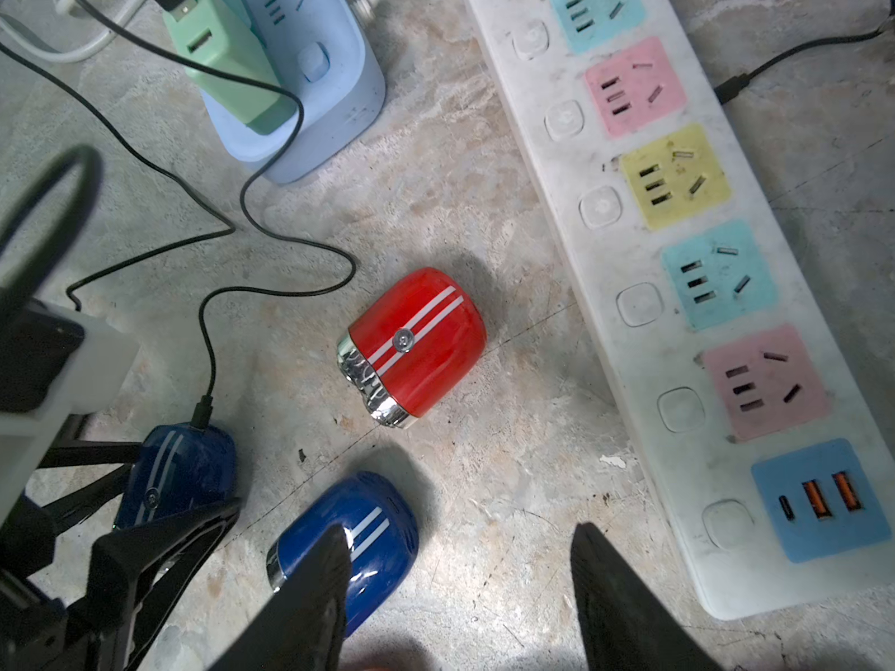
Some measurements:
Query: For an arm entering from the left edge of the camera's view, which of the white power strip or the green charger is first in line? Return JSON.
Result: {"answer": "the green charger"}
Query: Reading the objects left to right like words in a sentence, does the white power strip come before or after the green charger? Return JSON.
Result: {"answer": "after"}
